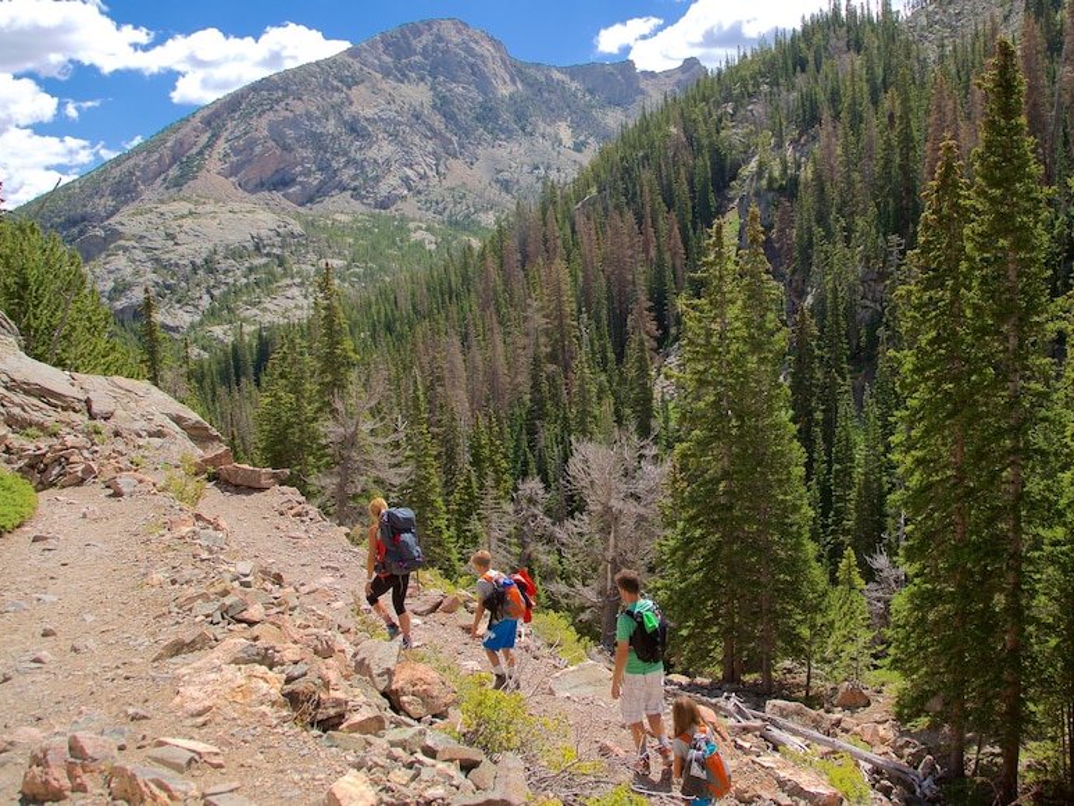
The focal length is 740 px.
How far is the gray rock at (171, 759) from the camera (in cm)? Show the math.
Opposite edges: (148, 748), (190, 765)
Real size ≈ 32.8 cm
Size in pixels = √((190 - 148)² + (765 - 748)²) = 45 px
Distance = focal length · real size / size in pixels = 740 · 32.8 / 45 = 539.4 cm
